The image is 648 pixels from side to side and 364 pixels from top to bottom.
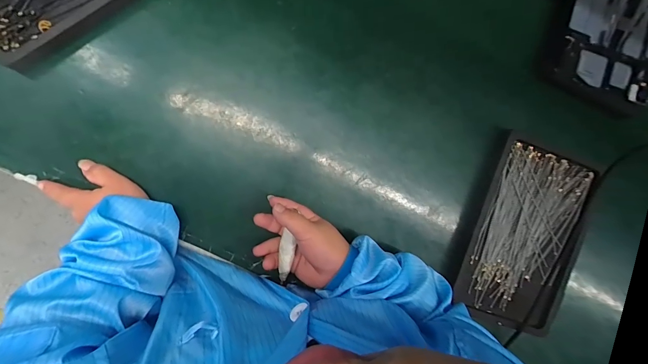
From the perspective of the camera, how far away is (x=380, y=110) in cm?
42.1

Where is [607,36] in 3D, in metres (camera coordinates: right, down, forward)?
(0.367, -0.188, 0.424)

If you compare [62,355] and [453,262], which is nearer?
[62,355]

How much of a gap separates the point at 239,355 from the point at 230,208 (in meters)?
0.193

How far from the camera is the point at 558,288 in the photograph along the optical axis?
45.4cm

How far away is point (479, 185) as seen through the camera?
43.0cm

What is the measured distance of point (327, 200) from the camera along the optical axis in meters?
0.417

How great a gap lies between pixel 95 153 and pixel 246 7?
0.799 ft

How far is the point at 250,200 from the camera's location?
15.81 inches

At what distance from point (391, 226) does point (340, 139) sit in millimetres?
131

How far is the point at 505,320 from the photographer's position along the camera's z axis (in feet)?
1.440

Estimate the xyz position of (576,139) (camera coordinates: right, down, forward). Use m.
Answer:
(0.344, -0.058, 0.446)

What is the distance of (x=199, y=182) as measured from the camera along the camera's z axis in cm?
39.4

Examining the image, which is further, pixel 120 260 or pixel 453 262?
pixel 453 262

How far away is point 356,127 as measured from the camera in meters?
0.411

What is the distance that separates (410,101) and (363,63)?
0.264 ft

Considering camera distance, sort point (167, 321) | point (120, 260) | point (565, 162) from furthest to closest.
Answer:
point (565, 162) > point (120, 260) > point (167, 321)

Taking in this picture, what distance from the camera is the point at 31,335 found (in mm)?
243

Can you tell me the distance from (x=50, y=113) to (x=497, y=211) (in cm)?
55.3

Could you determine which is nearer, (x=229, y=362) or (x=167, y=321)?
(x=229, y=362)

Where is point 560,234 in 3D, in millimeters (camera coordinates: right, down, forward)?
(327, 72, 453)

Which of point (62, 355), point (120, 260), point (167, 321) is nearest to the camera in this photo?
point (62, 355)

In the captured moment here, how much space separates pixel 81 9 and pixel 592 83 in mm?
628
